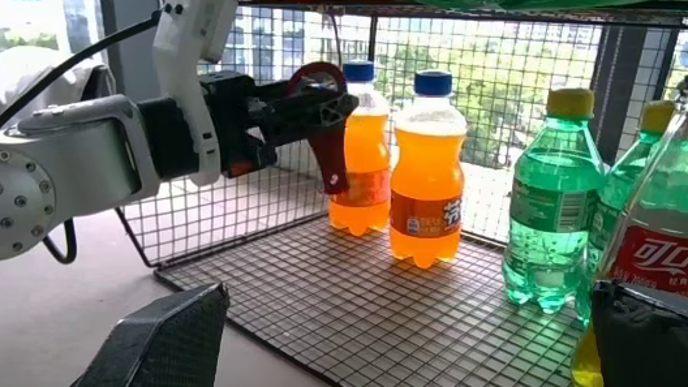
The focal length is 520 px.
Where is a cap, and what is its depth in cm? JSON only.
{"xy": [434, 82], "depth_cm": 40.1}
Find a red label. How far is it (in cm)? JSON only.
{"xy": [659, 261], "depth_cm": 24.6}
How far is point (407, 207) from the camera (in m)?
0.432
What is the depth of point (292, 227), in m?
0.510
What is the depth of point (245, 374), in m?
0.302
